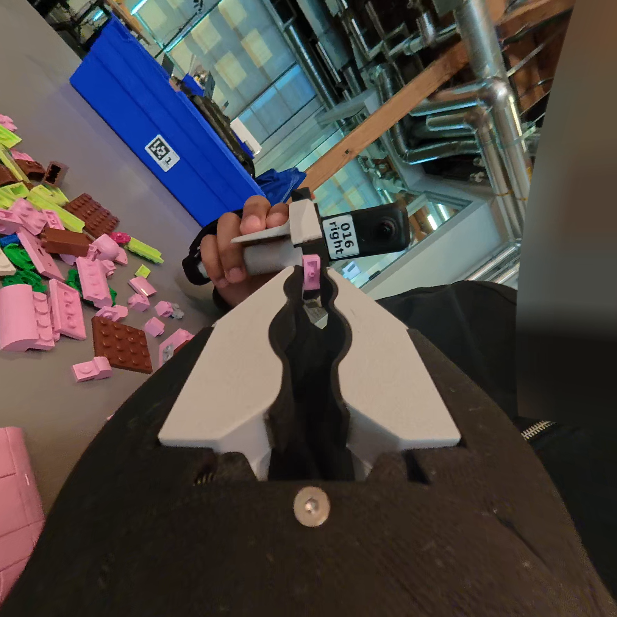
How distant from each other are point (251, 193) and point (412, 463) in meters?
0.457

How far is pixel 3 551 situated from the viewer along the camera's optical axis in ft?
0.288

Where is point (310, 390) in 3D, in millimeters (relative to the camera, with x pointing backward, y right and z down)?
(-390, 4, 101)

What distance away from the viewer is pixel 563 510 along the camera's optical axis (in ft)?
0.177

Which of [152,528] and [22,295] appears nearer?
[152,528]

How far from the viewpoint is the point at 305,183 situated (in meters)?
2.861

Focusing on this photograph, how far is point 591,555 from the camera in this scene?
0.187m

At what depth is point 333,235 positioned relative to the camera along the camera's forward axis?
0.297 metres

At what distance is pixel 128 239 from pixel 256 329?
8.39 inches

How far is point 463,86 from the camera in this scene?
2368mm

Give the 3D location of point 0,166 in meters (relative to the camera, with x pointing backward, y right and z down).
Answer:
(-0.175, -0.174, -0.081)

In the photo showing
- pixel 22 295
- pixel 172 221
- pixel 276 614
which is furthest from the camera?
pixel 172 221

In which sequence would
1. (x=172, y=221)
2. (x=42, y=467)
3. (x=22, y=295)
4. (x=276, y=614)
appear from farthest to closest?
(x=172, y=221) → (x=22, y=295) → (x=42, y=467) → (x=276, y=614)

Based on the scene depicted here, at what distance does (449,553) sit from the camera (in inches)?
1.81

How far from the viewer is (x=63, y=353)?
0.151m

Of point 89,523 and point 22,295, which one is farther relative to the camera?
point 22,295

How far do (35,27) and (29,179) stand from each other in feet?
1.435

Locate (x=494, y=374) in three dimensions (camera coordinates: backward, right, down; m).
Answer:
(-0.283, 0.174, 0.060)

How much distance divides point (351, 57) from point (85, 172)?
5.478 metres

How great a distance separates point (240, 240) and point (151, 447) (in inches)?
5.62

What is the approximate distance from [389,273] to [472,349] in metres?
3.097

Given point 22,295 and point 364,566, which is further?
point 22,295

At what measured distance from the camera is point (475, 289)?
1.202ft
